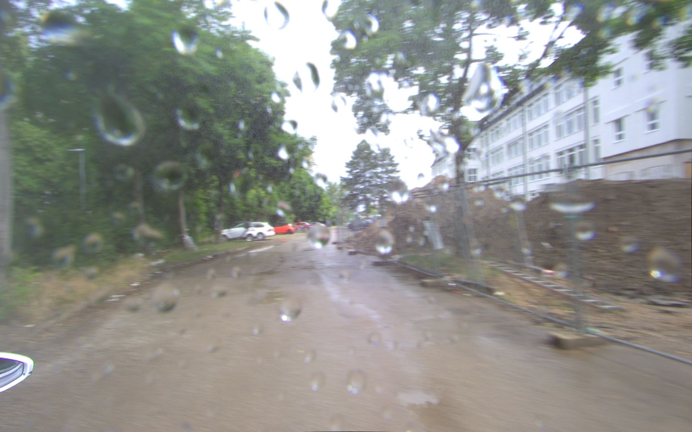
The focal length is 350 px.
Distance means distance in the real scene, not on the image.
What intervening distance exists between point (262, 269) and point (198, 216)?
18.1 meters

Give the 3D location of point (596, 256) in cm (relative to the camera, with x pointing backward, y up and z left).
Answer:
(-816, -76, -577)

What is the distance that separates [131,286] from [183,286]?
1.11m

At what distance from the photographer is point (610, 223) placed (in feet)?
29.2

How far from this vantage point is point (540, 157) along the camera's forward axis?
46516 millimetres

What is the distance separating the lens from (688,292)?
6.47m

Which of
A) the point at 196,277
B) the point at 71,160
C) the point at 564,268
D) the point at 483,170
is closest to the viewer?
the point at 564,268

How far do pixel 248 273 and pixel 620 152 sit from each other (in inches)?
1231

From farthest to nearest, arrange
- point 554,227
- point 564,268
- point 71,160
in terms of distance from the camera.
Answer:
point 71,160 > point 554,227 > point 564,268

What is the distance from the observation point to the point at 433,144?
13642mm

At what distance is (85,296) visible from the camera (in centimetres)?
616

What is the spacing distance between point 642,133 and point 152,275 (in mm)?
32526

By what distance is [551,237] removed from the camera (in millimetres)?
9725

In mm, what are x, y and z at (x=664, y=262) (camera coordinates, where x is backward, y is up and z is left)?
(-7223, -795, -6493)

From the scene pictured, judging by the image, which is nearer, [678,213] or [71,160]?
[678,213]

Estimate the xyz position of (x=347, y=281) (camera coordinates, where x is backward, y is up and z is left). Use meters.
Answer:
(-8.37, -1.33, -0.03)

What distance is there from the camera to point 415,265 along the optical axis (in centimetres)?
945

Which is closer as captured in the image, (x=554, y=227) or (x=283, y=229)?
(x=554, y=227)

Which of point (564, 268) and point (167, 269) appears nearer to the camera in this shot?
point (564, 268)

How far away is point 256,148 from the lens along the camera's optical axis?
1682 centimetres

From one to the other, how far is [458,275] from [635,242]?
4.20m

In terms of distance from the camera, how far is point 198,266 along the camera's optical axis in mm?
11408

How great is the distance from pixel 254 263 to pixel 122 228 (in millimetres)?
4186
